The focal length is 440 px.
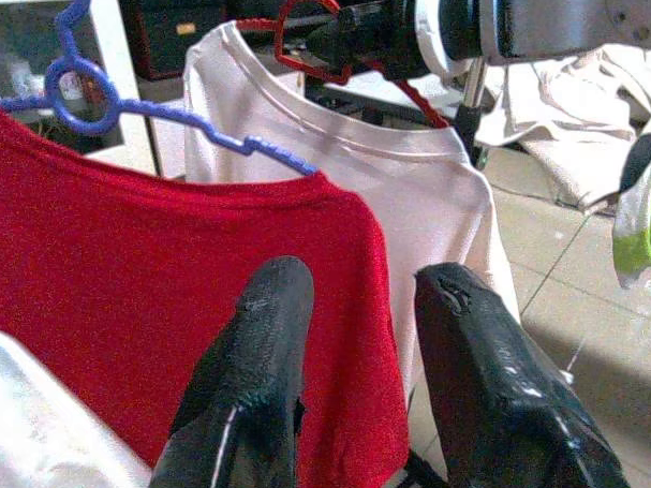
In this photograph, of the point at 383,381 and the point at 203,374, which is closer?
the point at 203,374

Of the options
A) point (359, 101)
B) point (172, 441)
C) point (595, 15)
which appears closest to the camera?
point (172, 441)

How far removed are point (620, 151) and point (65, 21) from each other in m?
0.623

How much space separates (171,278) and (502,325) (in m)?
0.299

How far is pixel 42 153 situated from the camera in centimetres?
29.5

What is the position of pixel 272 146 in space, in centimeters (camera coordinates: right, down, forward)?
(-3.3, -6.0, 27.1)

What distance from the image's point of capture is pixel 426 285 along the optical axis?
0.091 metres

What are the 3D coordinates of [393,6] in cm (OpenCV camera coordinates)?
(4.1, -14.5, 26.5)

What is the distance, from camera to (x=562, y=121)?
1.964ft

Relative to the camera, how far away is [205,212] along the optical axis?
302 mm

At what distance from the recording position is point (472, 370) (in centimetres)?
6.6

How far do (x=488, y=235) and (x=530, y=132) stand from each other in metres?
0.365

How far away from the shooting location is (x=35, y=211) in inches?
12.60

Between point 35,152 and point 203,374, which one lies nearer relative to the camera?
point 203,374

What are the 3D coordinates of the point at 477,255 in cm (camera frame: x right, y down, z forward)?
(11.6, 0.9, 33.3)

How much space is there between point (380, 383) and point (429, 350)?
0.891 feet

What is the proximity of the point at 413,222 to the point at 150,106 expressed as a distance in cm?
20.7

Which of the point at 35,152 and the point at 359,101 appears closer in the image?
the point at 35,152

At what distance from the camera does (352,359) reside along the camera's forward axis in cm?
34.3

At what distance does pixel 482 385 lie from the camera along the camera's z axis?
0.062 meters

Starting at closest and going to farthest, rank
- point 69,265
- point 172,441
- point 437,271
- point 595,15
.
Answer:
point 172,441, point 437,271, point 595,15, point 69,265

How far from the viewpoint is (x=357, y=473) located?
38.5cm

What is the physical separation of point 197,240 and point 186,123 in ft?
0.278
